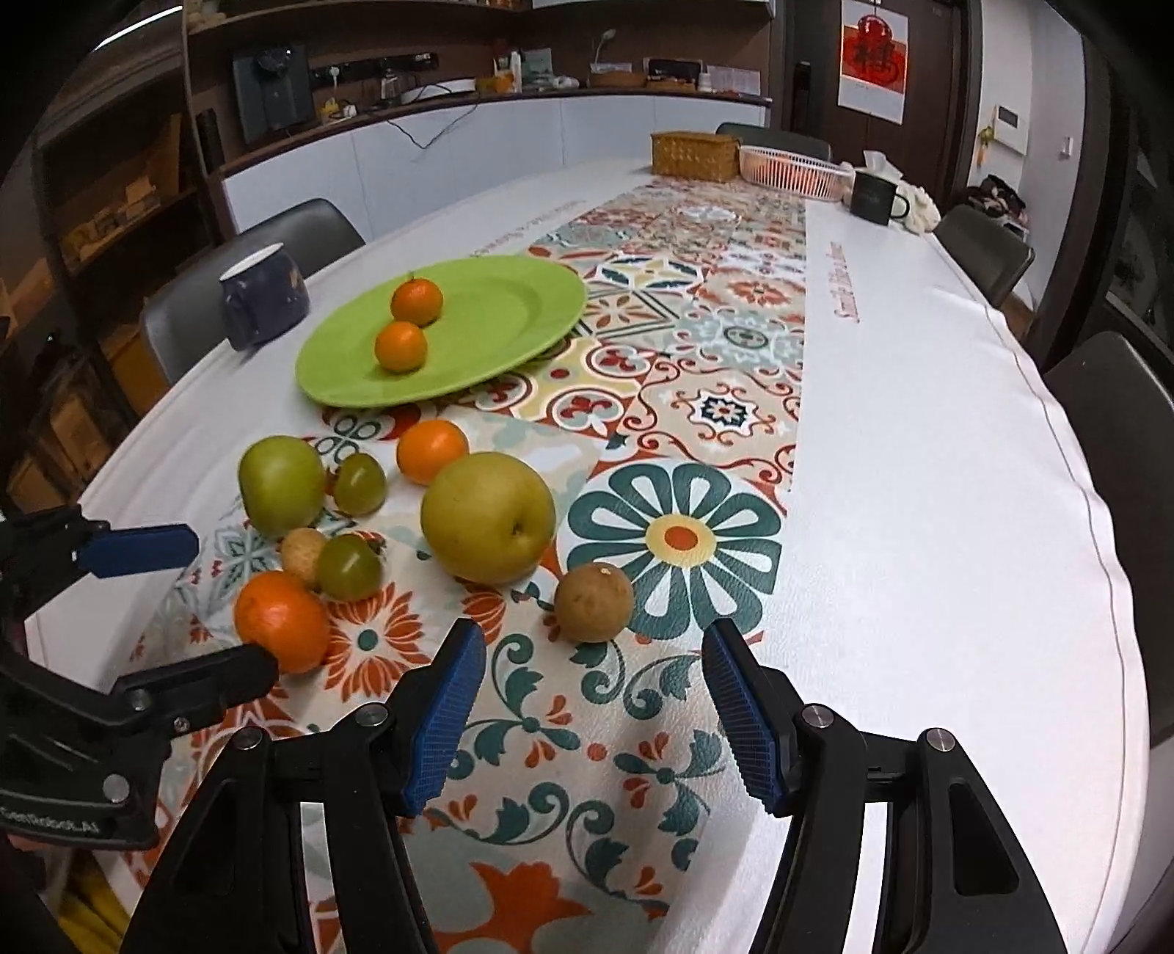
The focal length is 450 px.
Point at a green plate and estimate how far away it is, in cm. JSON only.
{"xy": [507, 306], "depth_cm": 31.7}
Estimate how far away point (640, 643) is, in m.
0.159
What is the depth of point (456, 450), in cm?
19.6
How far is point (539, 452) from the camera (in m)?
0.222
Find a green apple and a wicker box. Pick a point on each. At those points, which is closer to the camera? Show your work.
Green apple: at (486, 511), depth: about 14.8 cm
Wicker box: at (706, 157), depth: about 67.7 cm
Compare the depths: 14.8 < 67.7
Closer to the camera: green apple
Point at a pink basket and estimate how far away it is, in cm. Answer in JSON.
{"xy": [797, 173], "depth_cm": 65.2}
